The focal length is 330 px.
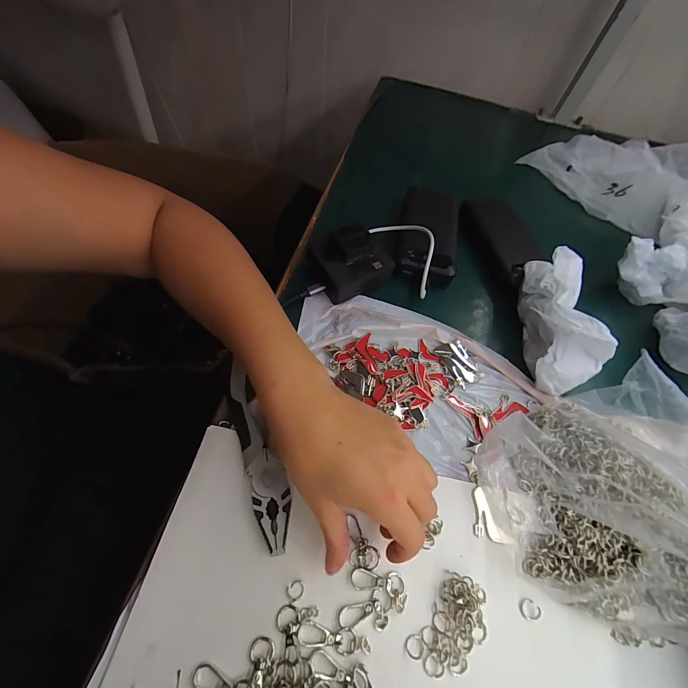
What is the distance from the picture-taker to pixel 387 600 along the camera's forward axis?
235 millimetres

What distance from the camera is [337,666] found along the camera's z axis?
21.5cm

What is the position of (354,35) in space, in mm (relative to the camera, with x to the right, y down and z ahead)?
(22, -631, 676)

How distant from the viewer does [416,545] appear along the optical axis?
0.209m

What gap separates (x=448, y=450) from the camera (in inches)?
11.84

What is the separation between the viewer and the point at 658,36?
0.541m

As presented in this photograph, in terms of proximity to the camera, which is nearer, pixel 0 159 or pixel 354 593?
pixel 0 159

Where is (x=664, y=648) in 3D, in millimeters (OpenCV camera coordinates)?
(237, 225, 244)

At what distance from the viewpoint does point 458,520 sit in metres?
0.269

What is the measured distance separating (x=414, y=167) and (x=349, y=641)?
2.973 feet

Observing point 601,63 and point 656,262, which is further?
point 601,63

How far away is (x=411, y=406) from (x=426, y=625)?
16.0 cm

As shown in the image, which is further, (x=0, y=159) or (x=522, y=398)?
(x=522, y=398)

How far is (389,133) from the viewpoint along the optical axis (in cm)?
74.0

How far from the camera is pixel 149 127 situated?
2.830 ft

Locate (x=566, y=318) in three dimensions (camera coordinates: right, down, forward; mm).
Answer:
(207, -24, 308)

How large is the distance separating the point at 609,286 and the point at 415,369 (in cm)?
32.6

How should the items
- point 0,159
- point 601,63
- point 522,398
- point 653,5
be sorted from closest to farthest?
point 0,159 < point 522,398 < point 653,5 < point 601,63

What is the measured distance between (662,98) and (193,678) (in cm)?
106.7

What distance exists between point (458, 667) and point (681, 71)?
96.1 centimetres

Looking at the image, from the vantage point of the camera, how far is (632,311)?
0.427 meters

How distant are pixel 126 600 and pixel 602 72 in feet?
3.131

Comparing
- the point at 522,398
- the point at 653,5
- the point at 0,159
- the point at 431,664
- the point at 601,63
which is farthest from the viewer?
the point at 601,63
